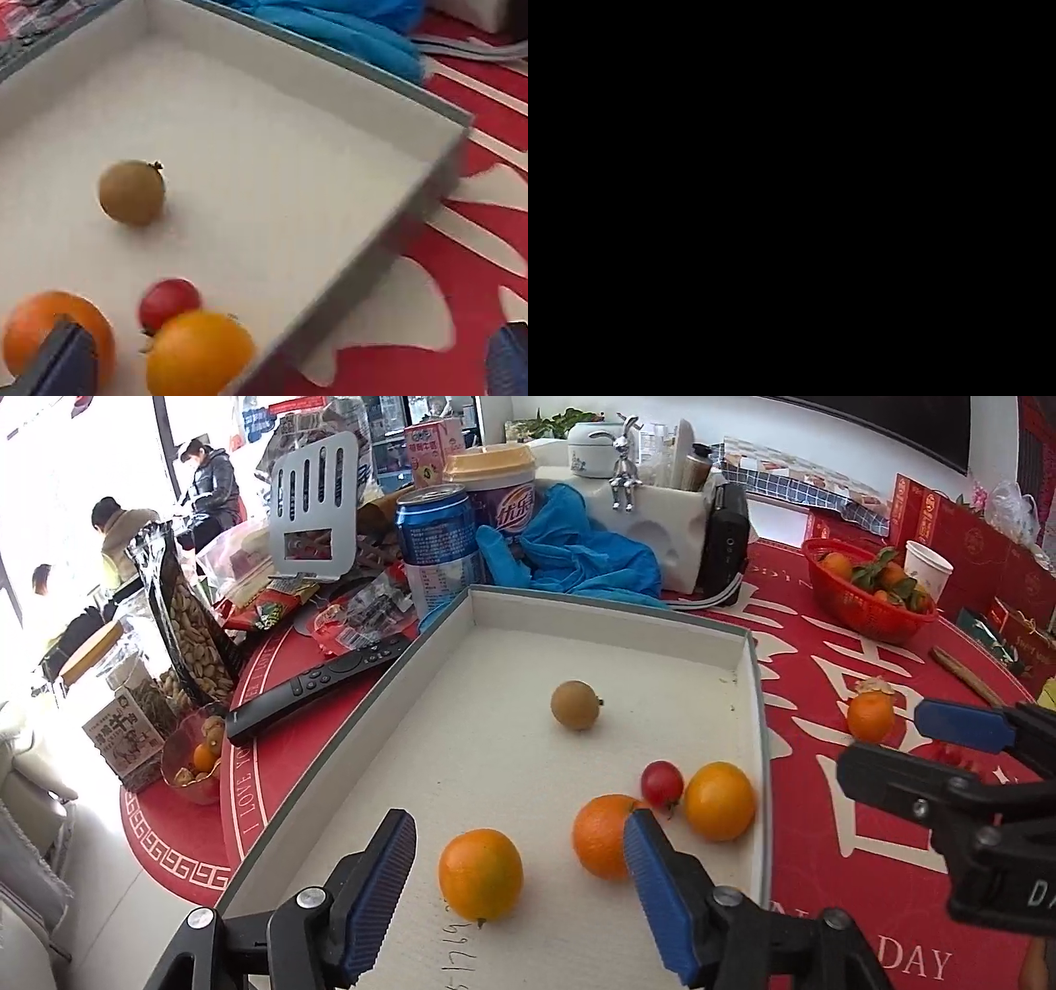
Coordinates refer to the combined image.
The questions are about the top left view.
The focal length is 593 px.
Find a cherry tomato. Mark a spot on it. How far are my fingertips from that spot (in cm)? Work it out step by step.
Where the fingertips would meet: pixel (295, 334), depth ≈ 12.9 cm
Cherry tomato: pixel (168, 302), depth ≈ 19.1 cm
Forward = object depth − fingertip depth = 19.1 − 12.9 = 6.2 cm
Right of the fingertips ≈ -4.2 cm
Down from the fingertips ≈ 0.7 cm
Total distance = √(forward² + right² + down²) = √(6.2² + (-4.2)² + 0.7²) = 7.5 cm
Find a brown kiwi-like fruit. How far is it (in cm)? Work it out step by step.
Location: (131, 192)
Opposite edges: (131, 159), (131, 229)
Apparent span = 229 − 159 = 70 px
True span ≈ 2.8 cm
Depth = focal length × true span ÷ apparent span = 593 × 2.8 ÷ 70 = 23.7 cm
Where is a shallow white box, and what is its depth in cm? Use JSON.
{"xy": [285, 80], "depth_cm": 28.2}
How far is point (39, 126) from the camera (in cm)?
29.4
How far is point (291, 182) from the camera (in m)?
0.248
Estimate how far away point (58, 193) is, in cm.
25.8
